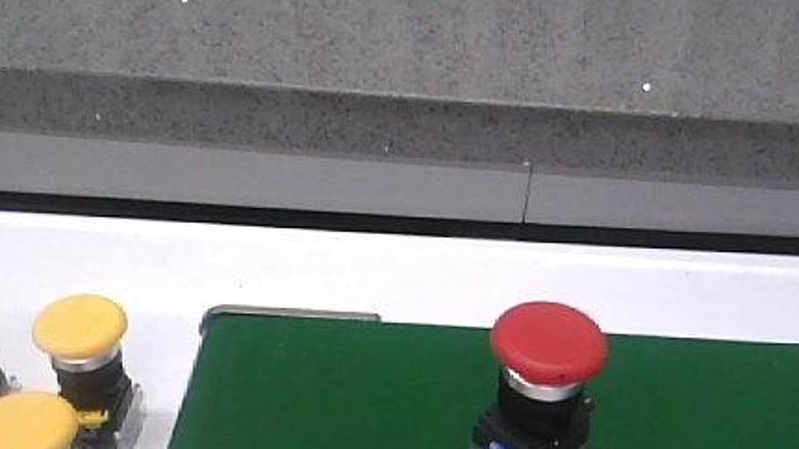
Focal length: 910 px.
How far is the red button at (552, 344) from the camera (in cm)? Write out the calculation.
Real size ≈ 3.8 cm
Edges: (492, 344), (607, 344)
Size in the image = 607 − 492 = 115 px
Distance from the camera = focal length × real size / size in the image = 910 × 3.8 / 115 = 30.1 cm
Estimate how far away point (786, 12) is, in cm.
66.5
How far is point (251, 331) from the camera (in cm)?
40.3
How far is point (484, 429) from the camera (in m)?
0.321
